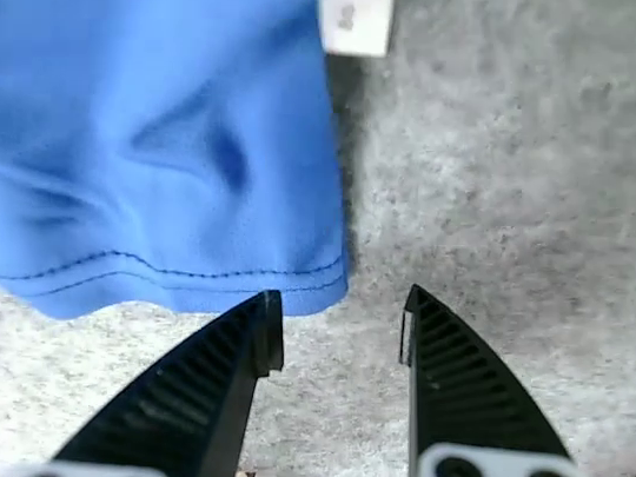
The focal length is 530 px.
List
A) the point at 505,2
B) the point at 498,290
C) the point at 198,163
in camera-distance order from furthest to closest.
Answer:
the point at 498,290
the point at 198,163
the point at 505,2

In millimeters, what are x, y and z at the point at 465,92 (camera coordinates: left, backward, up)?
(-31, -112, 30)

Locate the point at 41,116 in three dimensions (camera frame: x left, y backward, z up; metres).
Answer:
(0.060, -0.114, 0.027)

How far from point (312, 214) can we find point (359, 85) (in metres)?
0.033

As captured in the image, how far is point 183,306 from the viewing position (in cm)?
15.1

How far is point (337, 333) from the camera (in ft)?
0.529

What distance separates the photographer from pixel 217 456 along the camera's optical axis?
8.9 cm

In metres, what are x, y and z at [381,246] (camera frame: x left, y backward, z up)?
(-0.016, -0.139, -0.002)

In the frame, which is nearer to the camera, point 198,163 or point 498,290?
point 198,163

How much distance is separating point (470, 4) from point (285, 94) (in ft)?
0.129

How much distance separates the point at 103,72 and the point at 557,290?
124mm

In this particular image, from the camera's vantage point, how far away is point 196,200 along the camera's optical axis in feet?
0.420

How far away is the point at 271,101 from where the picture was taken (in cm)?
11.1

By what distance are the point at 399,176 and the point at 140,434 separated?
0.252 ft

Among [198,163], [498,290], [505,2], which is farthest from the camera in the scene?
[498,290]

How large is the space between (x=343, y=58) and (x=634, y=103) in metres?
0.061

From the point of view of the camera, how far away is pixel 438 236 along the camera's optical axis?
0.136 m

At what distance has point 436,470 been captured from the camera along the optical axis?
0.254 feet

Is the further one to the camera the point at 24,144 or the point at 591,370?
the point at 591,370

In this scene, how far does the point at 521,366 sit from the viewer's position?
166 mm

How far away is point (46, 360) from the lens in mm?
177

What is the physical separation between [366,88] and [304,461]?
150 millimetres

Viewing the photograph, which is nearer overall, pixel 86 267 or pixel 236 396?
pixel 236 396
